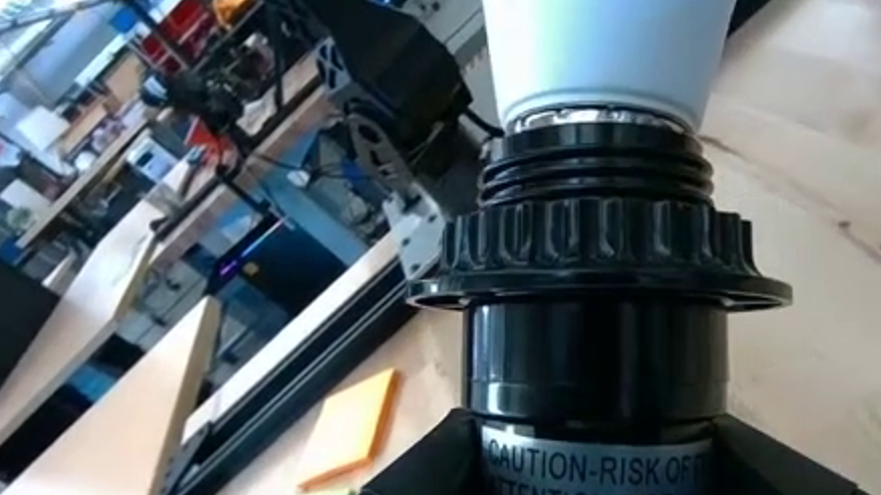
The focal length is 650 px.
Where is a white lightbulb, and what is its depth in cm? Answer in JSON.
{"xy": [604, 25], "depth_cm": 8.7}
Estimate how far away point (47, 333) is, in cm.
237.9
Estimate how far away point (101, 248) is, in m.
2.82
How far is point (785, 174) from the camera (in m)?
0.36
